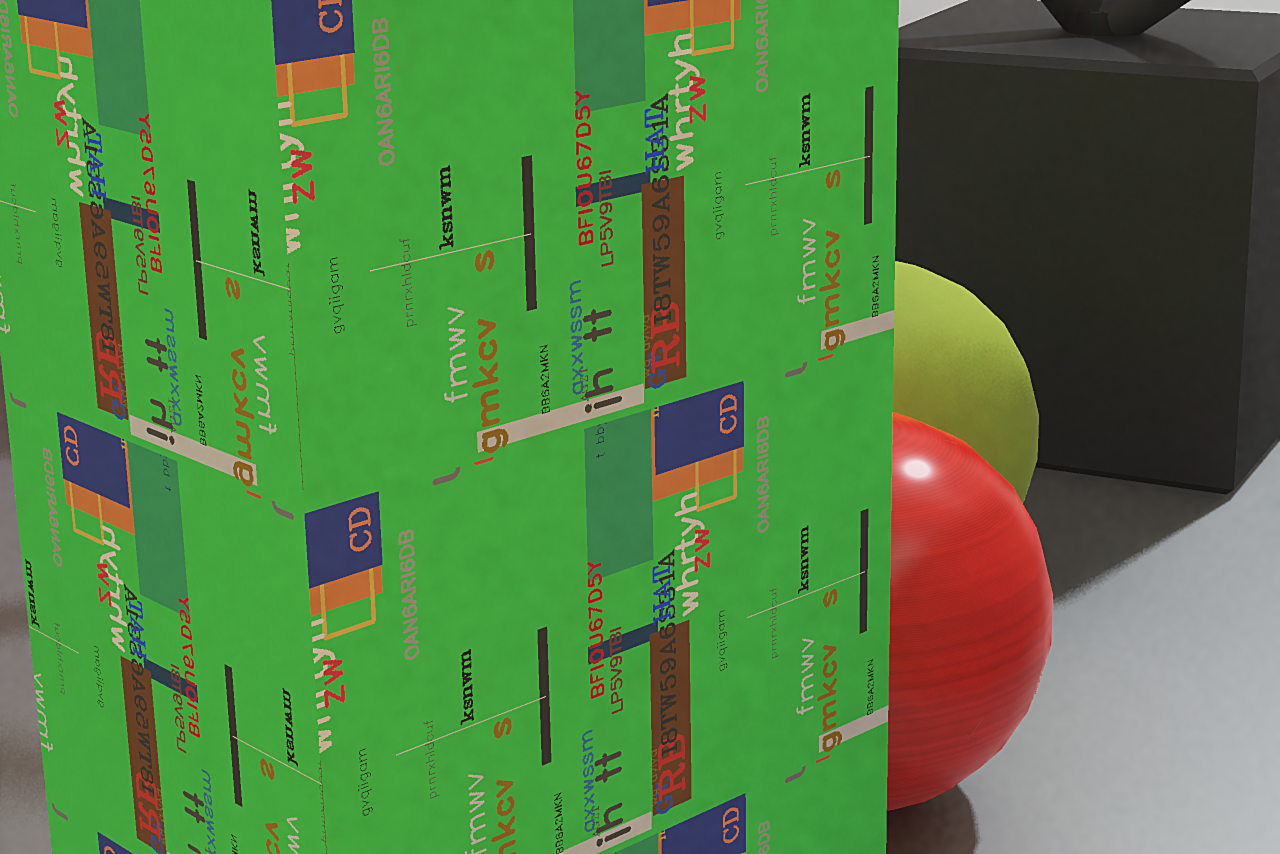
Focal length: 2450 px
<question>Let me check the distance from pixel (527, 789) to pixel (395, 333). Measure in millimetres. A rough figure will do. Number only.</question>
<answer>59</answer>
<question>Which one is closer up, pixel (1146, 312) or pixel (1048, 674)?</question>
<answer>pixel (1048, 674)</answer>
<question>What's the camera's distance to pixel (429, 589), in millimetres? A rough figure will do. Number only.</question>
<answer>259</answer>
<question>Can you tell me whether pixel (527, 789) or pixel (1031, 446) is closer to the camera?</question>
<answer>pixel (527, 789)</answer>
